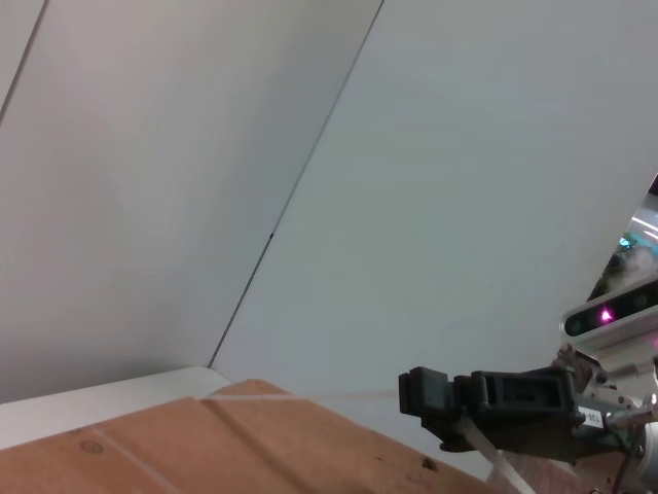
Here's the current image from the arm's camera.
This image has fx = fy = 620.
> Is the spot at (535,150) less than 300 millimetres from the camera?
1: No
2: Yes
1
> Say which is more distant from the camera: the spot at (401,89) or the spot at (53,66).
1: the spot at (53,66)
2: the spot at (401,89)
2
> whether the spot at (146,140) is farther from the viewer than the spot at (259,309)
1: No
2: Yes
1
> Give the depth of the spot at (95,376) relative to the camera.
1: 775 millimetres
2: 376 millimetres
1
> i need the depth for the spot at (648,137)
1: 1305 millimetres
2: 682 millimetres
2
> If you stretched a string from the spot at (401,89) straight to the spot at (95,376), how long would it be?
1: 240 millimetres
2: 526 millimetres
2
